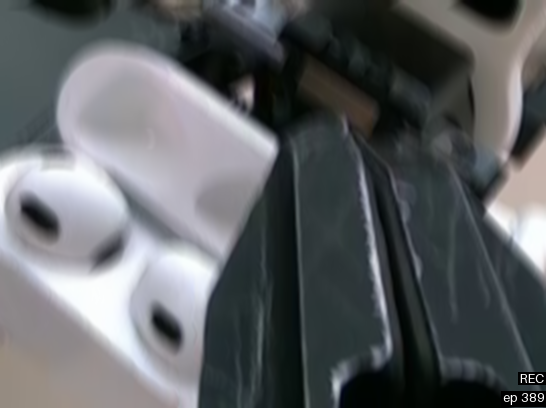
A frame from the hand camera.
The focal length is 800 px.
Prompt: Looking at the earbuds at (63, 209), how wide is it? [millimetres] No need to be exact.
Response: 21

